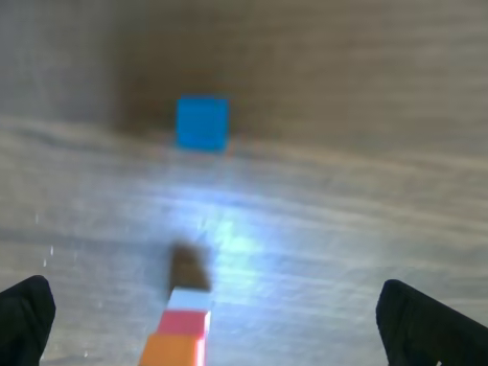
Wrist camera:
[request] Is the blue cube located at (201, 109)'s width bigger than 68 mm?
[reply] No
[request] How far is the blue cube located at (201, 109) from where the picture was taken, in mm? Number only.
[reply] 184
